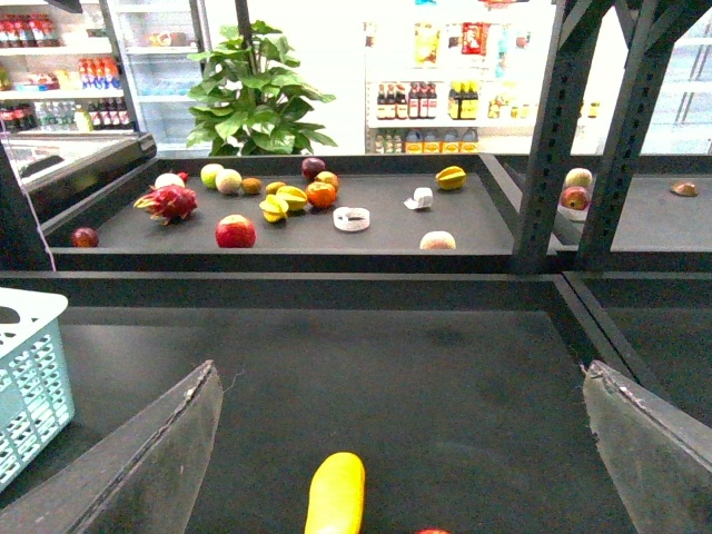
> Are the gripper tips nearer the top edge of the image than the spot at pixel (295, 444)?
Yes.
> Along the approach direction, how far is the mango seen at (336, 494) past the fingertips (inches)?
Still 8.6 inches.
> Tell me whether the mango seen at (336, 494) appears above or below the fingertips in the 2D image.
In the 2D image, the mango seen at (336, 494) is below the fingertips.
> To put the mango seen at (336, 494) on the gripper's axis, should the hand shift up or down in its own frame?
Move down.
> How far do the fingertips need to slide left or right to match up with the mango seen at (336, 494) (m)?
0.031 meters to the left.
